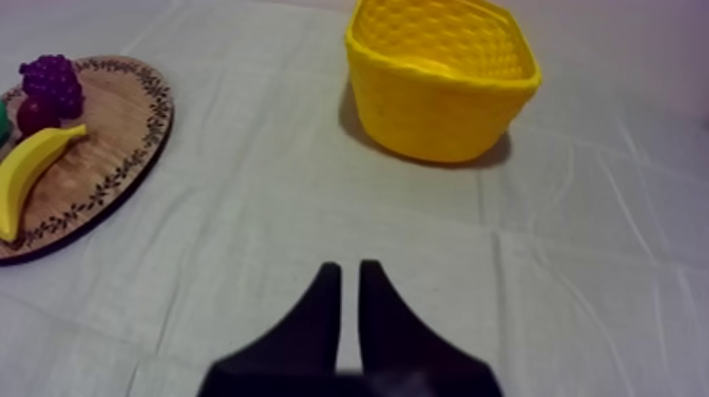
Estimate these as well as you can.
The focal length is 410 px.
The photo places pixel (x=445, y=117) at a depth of 0.331 m.
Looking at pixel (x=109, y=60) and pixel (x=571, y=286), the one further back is pixel (x=109, y=60).
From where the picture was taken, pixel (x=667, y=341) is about 0.286 m away.
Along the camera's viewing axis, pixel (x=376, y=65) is 0.309 m out.
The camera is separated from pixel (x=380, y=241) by 0.320 m.
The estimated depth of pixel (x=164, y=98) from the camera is 0.378 m.
